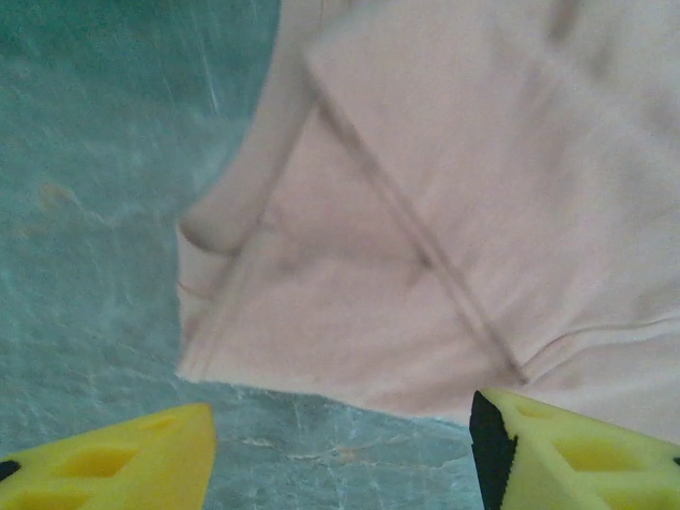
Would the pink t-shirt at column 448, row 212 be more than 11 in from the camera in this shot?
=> No
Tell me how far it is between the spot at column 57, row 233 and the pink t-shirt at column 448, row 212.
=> Approx. 6.9 in
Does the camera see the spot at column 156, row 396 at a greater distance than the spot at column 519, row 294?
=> Yes
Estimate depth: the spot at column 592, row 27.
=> Approx. 6.1 in
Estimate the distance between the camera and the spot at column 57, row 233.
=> Approx. 7.5 in
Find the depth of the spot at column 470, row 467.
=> Approx. 7.6 in
